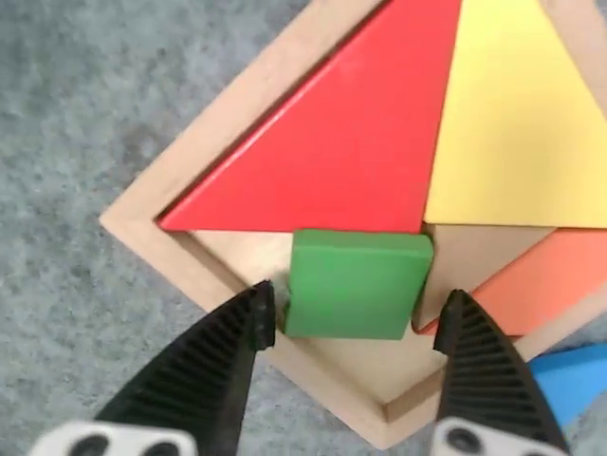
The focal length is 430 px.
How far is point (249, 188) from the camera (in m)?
0.111
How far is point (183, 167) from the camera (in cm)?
11.0
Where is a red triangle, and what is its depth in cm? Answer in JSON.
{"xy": [351, 142], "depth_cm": 10.7}
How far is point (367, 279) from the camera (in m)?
0.117
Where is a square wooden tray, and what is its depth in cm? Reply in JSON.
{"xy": [180, 262], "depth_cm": 11.9}
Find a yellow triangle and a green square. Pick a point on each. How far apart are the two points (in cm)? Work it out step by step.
Yellow triangle: pixel (512, 132), depth: about 10.8 cm
Green square: pixel (358, 282), depth: about 11.7 cm
Difference in the image plane: about 5.4 cm
Depth difference = 11.7 - 10.8 = 0.9 cm
Distance = sqrt(difference in the image plane^2 + depth difference^2) = sqrt(5.4^2 + 0.9^2) = 5.5 cm
